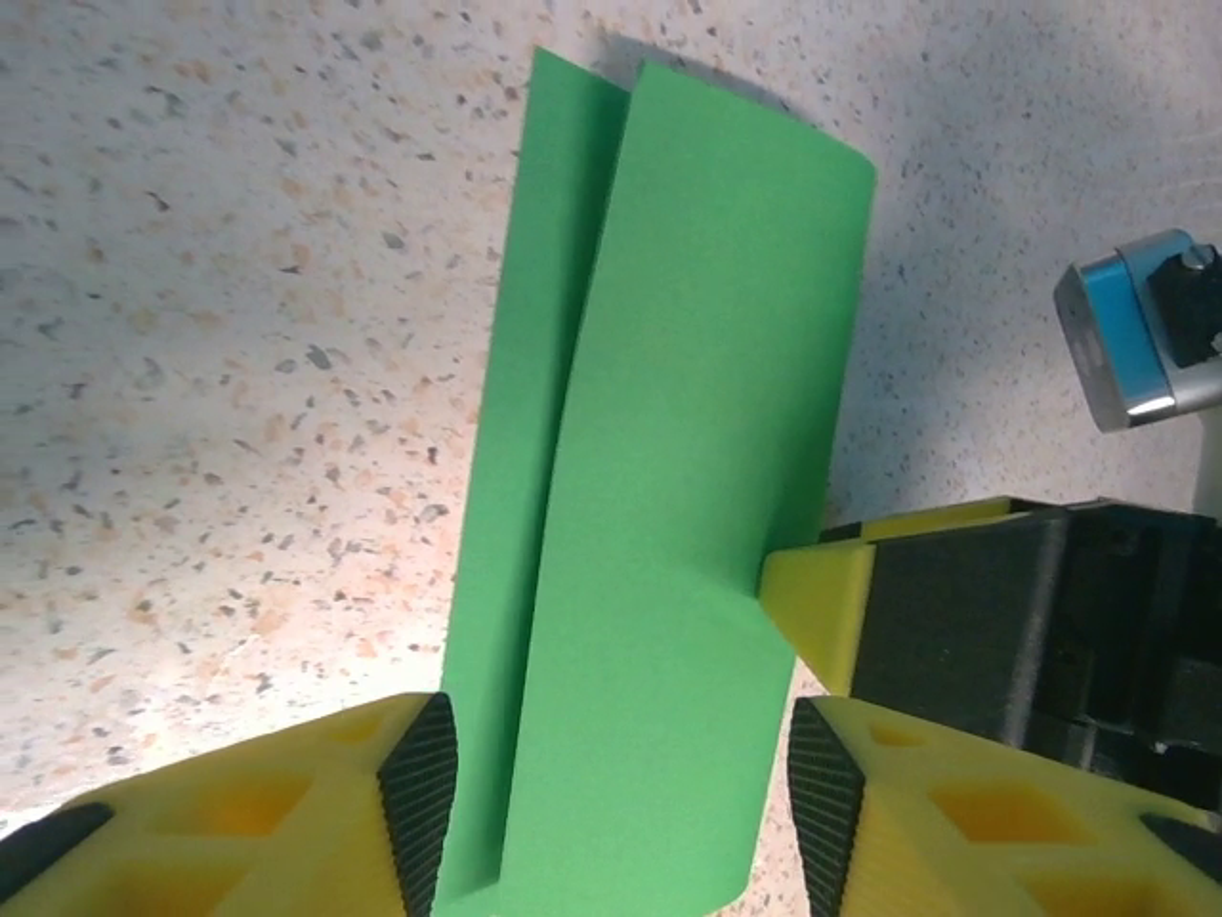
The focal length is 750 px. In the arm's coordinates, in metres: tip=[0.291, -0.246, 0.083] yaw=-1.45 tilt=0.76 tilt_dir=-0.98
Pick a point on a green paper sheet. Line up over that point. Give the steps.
Green paper sheet: at (694, 447)
Where the gripper would land: (387, 584)
Error right in the picture ≈ 0.079 m
Error up in the picture ≈ 0.022 m
Picture right, in the arm's axes = (cos(yaw), sin(yaw)) = (cos(-1.45), sin(-1.45)) = (0.121, -0.993)
Picture up, in the arm's axes = (-sin(yaw), cos(yaw)) = (0.993, 0.121)
Move = error right × picture right + error up × picture up = 0.079 × (0.121, -0.993) + 0.022 × (0.993, 0.121) = (0.031, -0.076) m
New position = tip + move = (0.291, -0.246) + (0.031, -0.076) = (0.322, -0.322) m
Length of the move = √(0.031² + (-0.076)²) = 0.082 m
Lined up before the move (within 0.02 m)? 0.082 ≥ 0.02, so no
